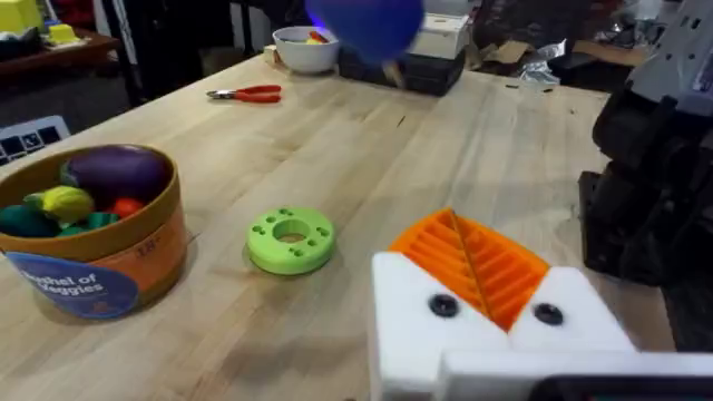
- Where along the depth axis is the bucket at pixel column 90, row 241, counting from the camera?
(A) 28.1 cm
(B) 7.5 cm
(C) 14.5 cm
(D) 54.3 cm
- A
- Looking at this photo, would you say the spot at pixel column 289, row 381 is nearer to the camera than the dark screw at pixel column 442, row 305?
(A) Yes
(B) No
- B
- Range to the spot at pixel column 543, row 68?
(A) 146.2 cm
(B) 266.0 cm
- A
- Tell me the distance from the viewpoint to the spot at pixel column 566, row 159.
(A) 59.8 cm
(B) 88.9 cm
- A
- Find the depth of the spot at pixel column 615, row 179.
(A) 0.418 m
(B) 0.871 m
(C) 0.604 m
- A
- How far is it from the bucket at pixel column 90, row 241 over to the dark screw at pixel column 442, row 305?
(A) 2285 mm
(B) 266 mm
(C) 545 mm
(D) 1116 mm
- B
